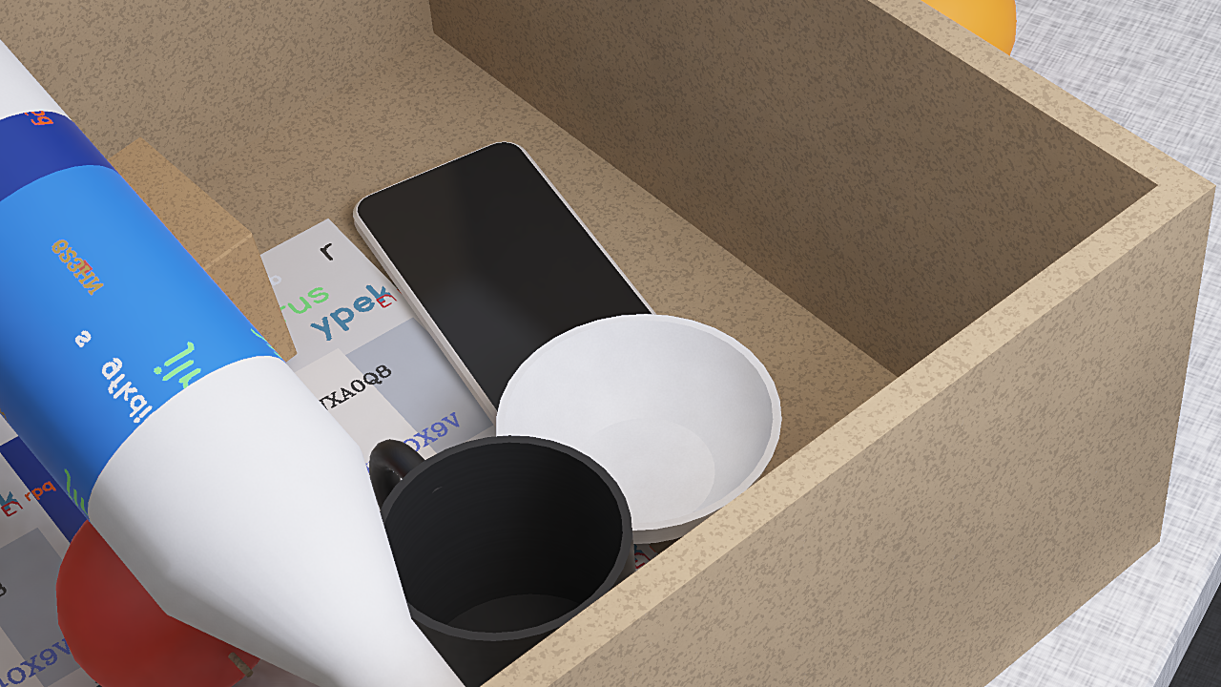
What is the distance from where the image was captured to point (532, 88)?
40.72 inches

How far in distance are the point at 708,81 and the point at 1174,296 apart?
8.56 inches

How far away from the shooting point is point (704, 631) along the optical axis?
2.248 feet

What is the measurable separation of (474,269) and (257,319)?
3.57 inches

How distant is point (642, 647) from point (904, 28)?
24.6cm

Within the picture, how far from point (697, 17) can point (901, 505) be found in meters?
0.248

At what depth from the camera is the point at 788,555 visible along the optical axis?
2.279 feet

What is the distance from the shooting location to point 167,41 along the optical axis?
38.48 inches

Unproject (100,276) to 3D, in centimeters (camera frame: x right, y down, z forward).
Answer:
(-15.2, -2.0, 75.7)

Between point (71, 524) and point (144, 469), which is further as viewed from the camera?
point (71, 524)

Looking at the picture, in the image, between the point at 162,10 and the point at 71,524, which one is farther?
the point at 162,10

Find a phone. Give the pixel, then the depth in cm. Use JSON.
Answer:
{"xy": [492, 262], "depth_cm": 97.1}

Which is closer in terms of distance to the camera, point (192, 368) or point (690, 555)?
point (690, 555)

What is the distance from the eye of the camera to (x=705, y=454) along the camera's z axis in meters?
0.900

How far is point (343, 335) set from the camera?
0.961m

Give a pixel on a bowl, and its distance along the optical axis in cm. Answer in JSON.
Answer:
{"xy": [652, 413], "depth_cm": 91.3}

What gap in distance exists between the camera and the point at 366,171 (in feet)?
3.355

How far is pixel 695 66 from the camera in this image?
0.924 m

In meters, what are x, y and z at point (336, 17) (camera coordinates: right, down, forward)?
(-0.111, -0.132, 1.033)
